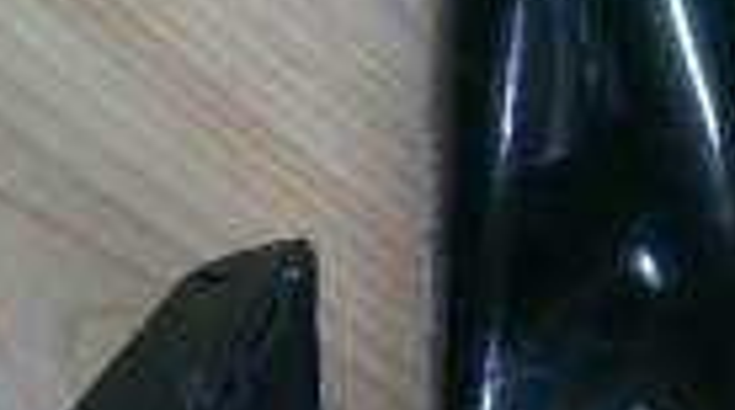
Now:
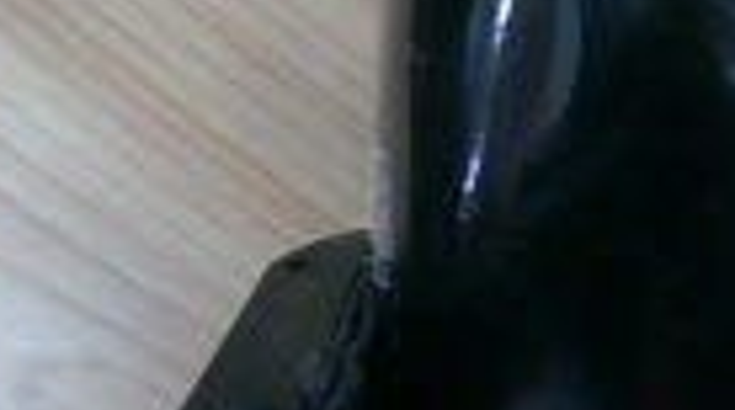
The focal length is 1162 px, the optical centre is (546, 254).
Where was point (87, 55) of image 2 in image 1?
[145, 47]
